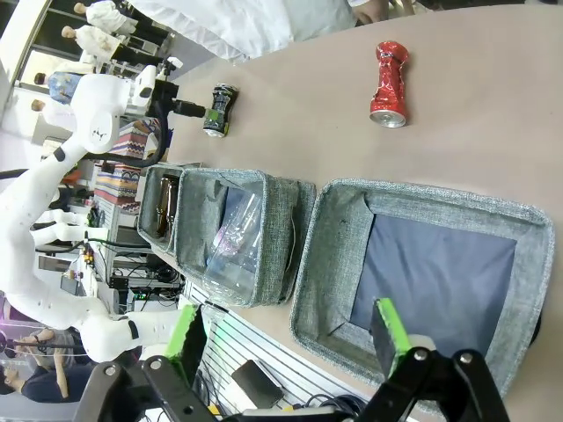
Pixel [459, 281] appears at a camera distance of 0.332 m.
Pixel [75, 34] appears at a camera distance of 3.166 m.
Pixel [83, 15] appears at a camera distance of 3.314 m.
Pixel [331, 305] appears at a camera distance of 0.446 m.
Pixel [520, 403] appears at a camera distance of 0.247 m.
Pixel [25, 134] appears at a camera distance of 4.085 m.
